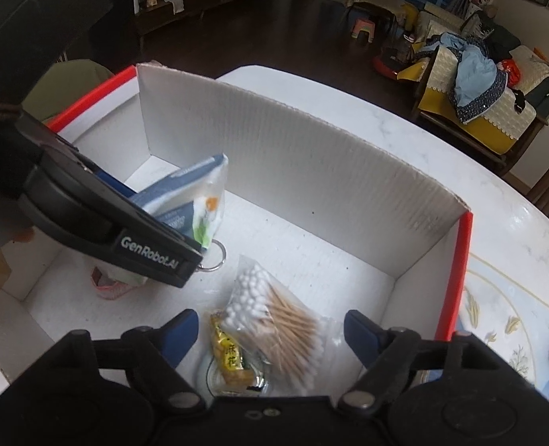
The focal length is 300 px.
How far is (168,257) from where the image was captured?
120 millimetres

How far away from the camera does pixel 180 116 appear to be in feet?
0.751

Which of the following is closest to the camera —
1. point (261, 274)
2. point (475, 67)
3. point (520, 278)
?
point (261, 274)

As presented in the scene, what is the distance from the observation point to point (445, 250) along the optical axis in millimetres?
165

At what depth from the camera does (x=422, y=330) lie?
0.139 metres

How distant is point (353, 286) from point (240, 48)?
2.243m

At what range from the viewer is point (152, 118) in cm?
24.3

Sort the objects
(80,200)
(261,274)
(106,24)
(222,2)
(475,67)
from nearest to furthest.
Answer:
(80,200) → (261,274) → (475,67) → (106,24) → (222,2)

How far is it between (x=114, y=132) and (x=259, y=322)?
19.5 cm

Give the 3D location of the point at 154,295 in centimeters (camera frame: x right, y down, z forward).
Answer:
(-9.2, 5.4, 20.9)

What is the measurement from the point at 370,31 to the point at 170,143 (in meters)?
3.127

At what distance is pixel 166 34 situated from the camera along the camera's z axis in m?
2.080

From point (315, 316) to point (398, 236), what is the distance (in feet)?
0.279

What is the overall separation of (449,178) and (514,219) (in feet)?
0.413

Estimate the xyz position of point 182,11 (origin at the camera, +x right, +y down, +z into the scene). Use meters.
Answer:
(-0.769, -1.825, 1.979)

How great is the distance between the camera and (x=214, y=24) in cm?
227.0

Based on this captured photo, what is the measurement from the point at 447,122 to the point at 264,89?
5.370 ft

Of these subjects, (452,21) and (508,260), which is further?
(452,21)

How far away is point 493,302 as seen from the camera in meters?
0.245

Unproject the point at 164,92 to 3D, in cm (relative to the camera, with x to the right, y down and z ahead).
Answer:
(-8.9, -10.8, 21.5)

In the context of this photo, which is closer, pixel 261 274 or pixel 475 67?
pixel 261 274

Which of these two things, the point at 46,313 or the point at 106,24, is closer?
the point at 46,313

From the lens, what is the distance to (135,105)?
0.229 m
